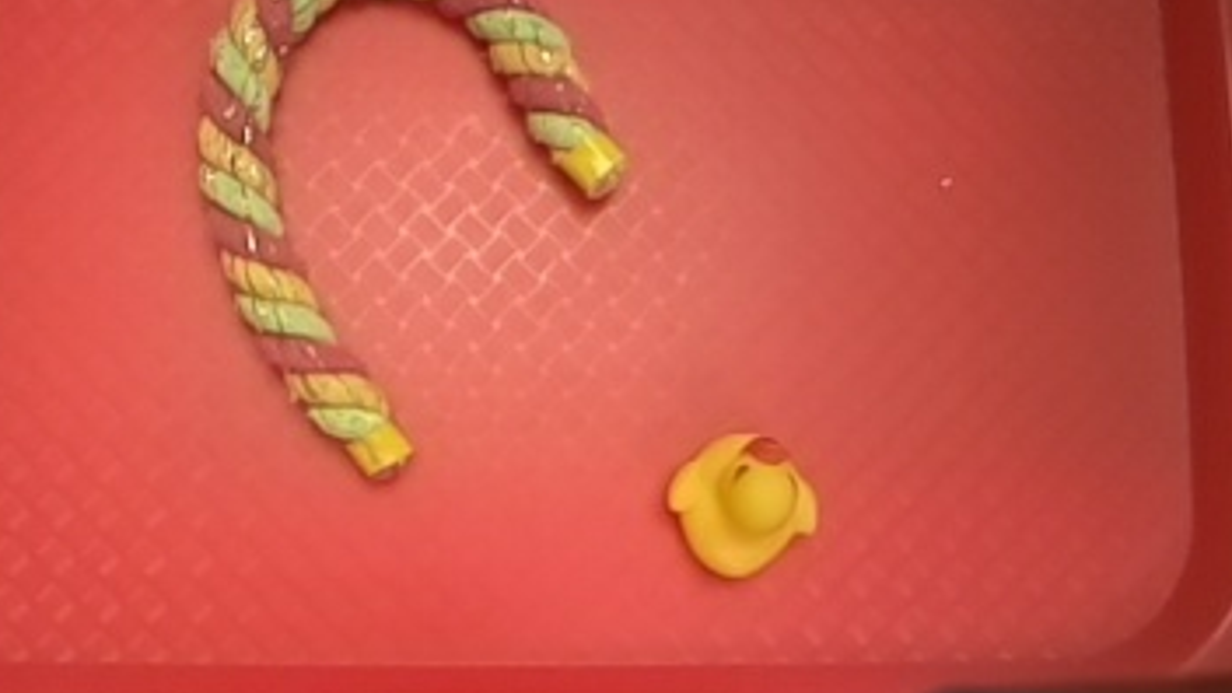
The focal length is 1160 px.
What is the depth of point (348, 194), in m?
0.288
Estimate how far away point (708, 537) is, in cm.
27.9
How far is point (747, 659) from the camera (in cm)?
28.4
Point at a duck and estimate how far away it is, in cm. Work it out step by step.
Pixel: (740, 509)
Edges: (686, 547), (793, 462)
Size in pixels = sqrt((793 - 686)^2 + (547 - 462)^2) = 137 px
Actual size: about 3.3 cm
Depth = focal length * actual size / size in pixels = 1160 * 3.3 / 137 = 27.9 cm
